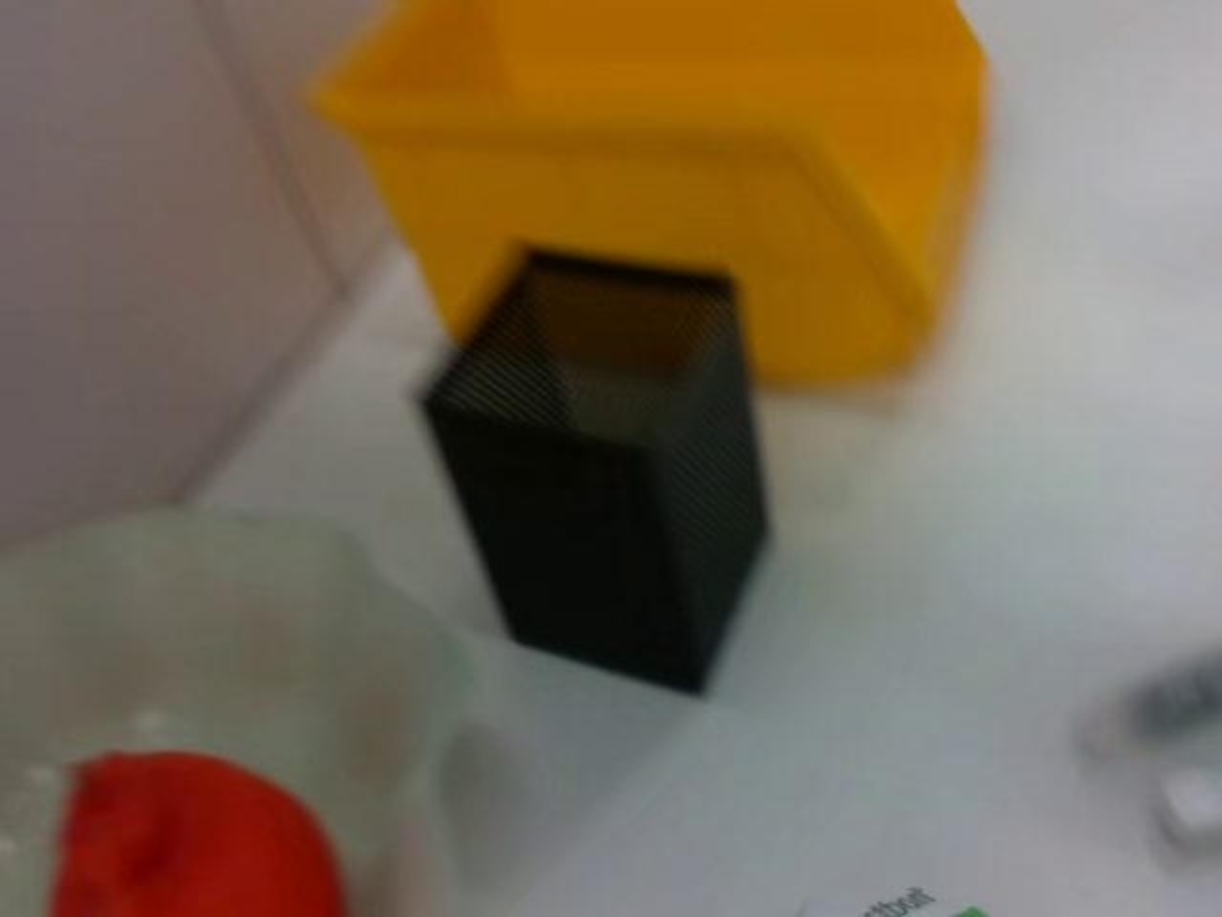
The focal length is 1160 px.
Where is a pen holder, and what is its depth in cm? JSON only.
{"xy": [611, 480], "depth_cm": 29.3}
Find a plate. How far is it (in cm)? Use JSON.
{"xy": [251, 612], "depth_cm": 37.1}
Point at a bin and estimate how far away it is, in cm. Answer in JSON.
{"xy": [669, 155], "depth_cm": 37.7}
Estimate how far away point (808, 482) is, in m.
0.403
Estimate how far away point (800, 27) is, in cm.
46.1
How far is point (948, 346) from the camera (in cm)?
43.1
